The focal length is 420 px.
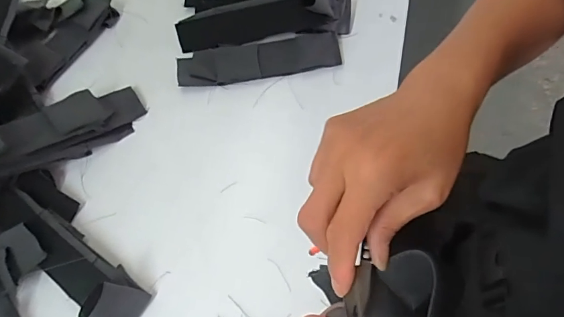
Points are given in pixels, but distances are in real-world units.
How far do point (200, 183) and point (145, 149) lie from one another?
83 mm

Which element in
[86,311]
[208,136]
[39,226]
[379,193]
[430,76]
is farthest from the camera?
[208,136]

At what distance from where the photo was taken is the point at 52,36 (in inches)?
22.24

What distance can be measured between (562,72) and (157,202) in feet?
1.428

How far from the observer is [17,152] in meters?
0.427

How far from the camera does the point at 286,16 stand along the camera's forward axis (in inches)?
19.95

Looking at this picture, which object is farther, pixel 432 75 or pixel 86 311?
pixel 86 311

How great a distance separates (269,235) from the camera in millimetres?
438

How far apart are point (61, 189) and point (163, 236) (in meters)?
0.134

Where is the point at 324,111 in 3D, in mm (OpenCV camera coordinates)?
(50, -55, 488)

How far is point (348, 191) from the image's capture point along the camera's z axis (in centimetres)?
21.8

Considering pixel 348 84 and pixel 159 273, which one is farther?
pixel 348 84

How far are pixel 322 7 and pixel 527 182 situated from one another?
28.9 cm

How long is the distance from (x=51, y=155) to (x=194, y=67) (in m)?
0.187

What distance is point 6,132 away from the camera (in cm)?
43.4

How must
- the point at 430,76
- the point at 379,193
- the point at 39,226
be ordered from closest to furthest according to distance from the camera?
the point at 379,193 < the point at 430,76 < the point at 39,226

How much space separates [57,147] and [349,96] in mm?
330

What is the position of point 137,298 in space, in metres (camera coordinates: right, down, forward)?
(-0.138, 0.134, 0.406)

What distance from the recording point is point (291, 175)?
463mm

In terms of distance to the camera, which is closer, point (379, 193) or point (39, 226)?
point (379, 193)

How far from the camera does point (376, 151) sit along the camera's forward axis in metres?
0.212

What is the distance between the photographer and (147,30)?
0.556 meters

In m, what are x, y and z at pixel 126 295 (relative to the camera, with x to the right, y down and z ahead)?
(-0.146, 0.129, 0.399)
